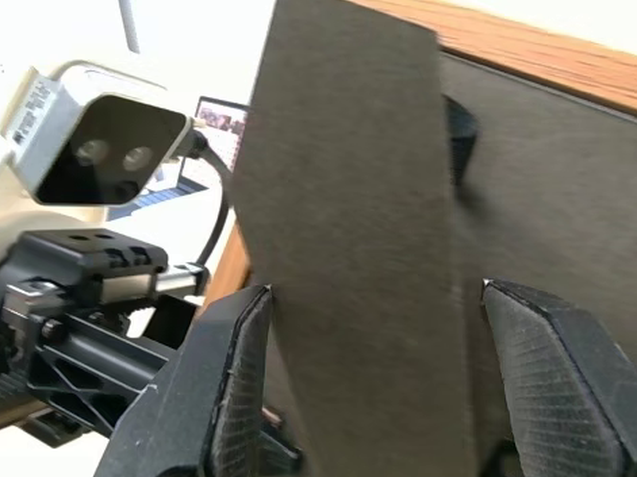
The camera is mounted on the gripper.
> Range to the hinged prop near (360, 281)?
10 centimeters
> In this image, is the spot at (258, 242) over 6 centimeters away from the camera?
Yes
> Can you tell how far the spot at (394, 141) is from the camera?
10 centimeters
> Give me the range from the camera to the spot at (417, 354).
10 centimeters
